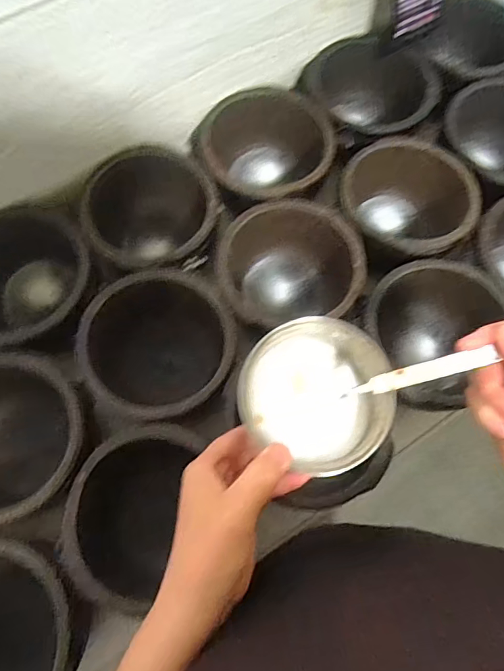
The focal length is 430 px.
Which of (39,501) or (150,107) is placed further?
(150,107)

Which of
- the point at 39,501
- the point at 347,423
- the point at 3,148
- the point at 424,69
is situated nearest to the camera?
the point at 347,423

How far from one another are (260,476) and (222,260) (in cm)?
23.2

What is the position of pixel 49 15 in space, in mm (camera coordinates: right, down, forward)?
(-156, -247, 335)

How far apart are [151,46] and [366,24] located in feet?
0.901

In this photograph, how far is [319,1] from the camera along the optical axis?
45.7 cm

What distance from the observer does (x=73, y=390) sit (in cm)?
38.6

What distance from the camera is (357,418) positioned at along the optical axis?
323mm

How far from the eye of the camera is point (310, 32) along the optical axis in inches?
19.04

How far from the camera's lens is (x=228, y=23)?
17.06 inches

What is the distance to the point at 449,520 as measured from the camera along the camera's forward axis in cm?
122.9

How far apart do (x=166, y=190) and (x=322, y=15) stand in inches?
10.03

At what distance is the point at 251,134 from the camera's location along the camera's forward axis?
541 mm

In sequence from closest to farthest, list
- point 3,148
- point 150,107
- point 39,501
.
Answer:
point 39,501 → point 3,148 → point 150,107

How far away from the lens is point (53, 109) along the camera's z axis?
0.401 meters

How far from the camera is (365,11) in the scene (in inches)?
19.90

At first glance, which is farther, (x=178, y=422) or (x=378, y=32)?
(x=378, y=32)

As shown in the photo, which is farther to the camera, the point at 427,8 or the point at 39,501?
the point at 427,8

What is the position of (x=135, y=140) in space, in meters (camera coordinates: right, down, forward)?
(-0.128, -0.215, 0.478)

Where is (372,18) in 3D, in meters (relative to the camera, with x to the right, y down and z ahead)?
(0.142, -0.373, 0.511)

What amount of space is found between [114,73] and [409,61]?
1.118 feet

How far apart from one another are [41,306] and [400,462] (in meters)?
1.131

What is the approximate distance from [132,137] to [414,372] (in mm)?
386
